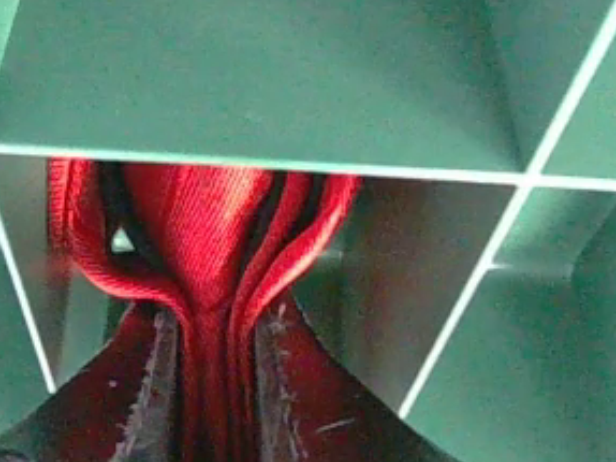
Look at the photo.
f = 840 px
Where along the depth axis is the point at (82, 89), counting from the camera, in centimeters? 8.3
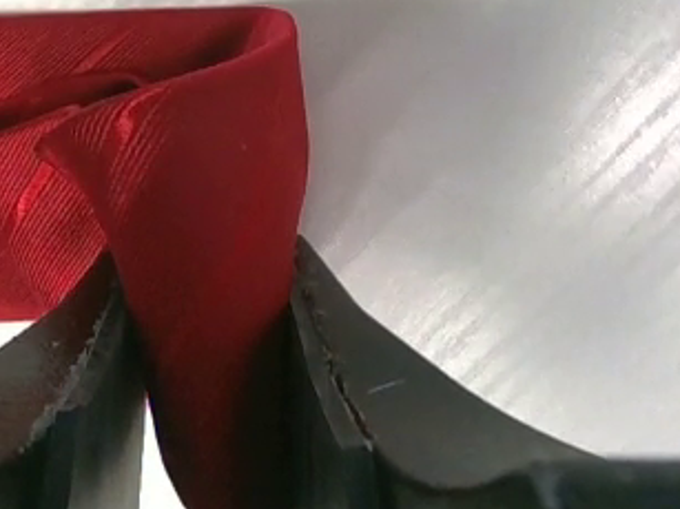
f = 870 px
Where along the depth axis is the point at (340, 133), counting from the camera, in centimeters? 17.2
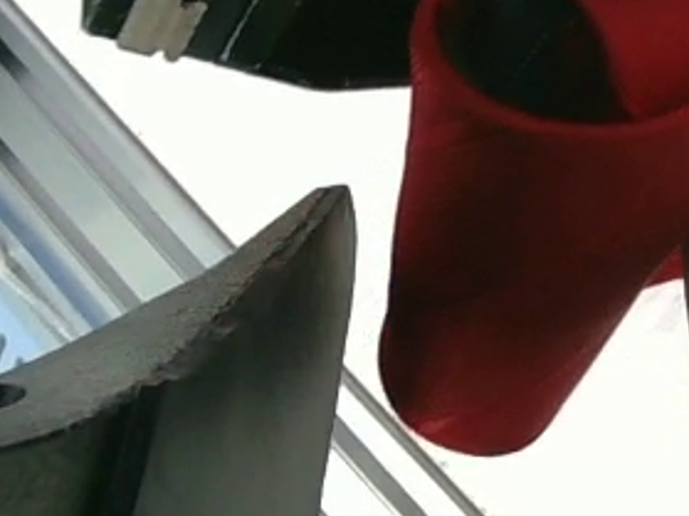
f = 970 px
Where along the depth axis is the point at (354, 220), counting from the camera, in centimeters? 15.2
